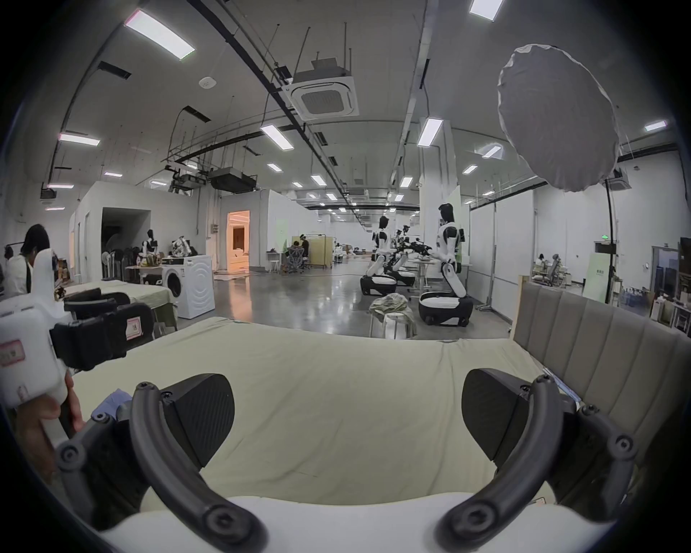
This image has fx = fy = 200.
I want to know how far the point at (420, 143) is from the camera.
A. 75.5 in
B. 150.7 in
B
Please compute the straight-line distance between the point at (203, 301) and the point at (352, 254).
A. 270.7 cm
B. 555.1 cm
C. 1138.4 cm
B
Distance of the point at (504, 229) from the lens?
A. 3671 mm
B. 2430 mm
B
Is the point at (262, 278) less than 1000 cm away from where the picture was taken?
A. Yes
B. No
A
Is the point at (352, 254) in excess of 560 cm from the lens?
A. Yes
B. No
A
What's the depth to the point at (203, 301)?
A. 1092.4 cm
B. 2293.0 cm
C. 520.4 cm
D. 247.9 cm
D
